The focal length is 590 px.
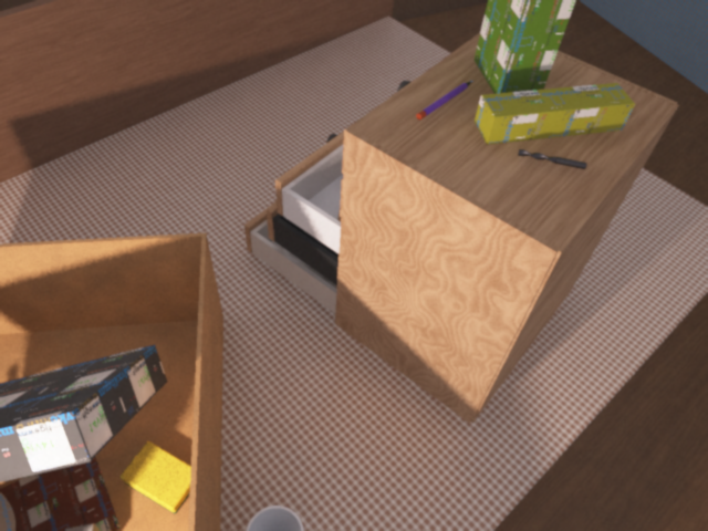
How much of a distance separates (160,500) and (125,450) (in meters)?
0.11

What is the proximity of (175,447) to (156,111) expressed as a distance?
81.1 cm

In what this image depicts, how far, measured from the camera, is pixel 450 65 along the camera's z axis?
2.648 ft

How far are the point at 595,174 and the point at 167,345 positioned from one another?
2.324ft

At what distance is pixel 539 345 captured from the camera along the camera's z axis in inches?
40.59

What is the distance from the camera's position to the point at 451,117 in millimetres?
734

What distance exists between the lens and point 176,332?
1002 mm

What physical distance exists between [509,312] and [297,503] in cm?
41.3

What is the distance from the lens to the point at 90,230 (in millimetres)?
1137

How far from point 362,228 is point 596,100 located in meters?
0.33

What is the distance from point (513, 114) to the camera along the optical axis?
679mm

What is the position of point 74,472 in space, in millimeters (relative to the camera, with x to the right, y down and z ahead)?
(-397, 295, 835)

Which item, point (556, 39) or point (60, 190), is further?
point (60, 190)

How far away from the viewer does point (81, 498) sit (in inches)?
32.06

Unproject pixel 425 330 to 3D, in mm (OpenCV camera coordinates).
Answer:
(104, 94, 854)

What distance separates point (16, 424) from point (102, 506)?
11.07 inches

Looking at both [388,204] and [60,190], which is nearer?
[388,204]

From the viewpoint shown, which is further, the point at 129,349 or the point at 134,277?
the point at 129,349

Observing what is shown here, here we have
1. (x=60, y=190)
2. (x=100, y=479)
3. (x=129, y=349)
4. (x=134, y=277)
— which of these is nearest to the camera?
(x=100, y=479)

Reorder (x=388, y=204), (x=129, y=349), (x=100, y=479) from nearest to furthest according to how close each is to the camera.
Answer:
(x=388, y=204) < (x=100, y=479) < (x=129, y=349)

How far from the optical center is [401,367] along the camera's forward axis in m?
0.97

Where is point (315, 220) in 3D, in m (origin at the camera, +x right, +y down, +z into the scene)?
(-0.058, -0.068, 0.897)

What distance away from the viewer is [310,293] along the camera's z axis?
1.06 meters
